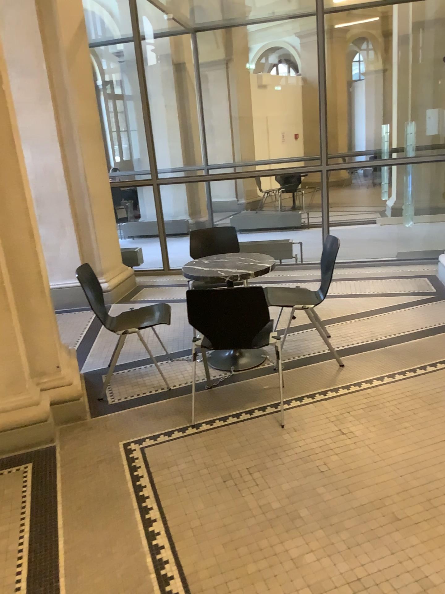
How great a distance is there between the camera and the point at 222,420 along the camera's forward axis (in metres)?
2.80

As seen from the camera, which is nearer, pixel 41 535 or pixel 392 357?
pixel 41 535

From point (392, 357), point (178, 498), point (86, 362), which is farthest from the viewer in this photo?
point (86, 362)

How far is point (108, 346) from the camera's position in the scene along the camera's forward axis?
162 inches

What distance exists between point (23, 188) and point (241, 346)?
58.5 inches

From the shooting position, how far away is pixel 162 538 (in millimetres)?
1986

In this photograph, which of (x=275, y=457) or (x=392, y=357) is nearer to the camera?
(x=275, y=457)

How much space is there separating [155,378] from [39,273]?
3.55 ft

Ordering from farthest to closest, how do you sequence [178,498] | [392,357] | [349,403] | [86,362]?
[86,362] > [392,357] > [349,403] > [178,498]

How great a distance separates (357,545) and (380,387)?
49.9 inches

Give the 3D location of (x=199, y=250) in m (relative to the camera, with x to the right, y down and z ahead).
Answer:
(-0.19, -0.34, 4.27)

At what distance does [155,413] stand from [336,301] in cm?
226

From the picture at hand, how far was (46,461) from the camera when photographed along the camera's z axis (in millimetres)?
2584

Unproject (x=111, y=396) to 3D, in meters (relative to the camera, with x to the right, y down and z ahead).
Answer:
(-0.72, 0.69, 3.20)

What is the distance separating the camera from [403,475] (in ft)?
7.27

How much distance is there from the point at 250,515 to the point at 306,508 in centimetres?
24

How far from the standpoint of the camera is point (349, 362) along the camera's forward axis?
11.1 ft

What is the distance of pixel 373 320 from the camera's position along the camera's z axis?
406 centimetres

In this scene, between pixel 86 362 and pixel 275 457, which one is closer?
pixel 275 457

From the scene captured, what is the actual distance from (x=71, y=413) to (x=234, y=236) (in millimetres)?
2176

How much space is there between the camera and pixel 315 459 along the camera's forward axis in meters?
2.39

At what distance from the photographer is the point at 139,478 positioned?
236 cm

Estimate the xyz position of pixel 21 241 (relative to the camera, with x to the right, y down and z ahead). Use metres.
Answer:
(-1.10, -0.27, 2.70)
